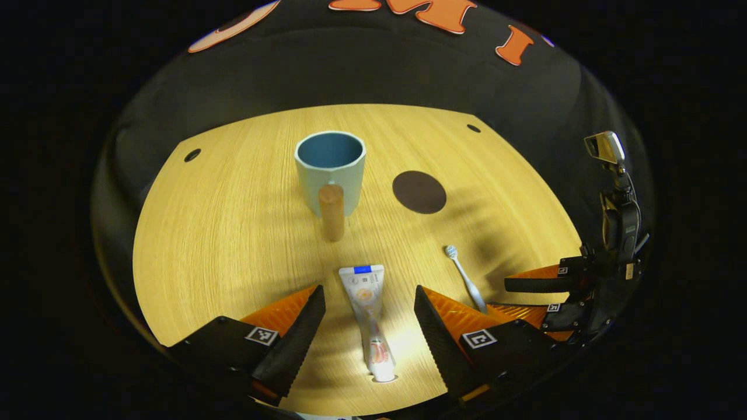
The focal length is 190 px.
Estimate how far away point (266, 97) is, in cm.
37.9
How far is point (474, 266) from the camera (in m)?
0.225
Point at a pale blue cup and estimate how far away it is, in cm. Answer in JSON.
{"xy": [330, 172], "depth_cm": 16.6}
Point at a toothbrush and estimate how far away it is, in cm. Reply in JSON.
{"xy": [465, 279], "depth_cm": 20.8}
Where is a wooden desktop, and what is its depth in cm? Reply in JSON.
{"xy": [222, 234], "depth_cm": 20.9}
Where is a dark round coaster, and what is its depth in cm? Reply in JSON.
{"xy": [418, 192], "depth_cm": 28.9}
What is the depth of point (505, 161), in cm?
42.0
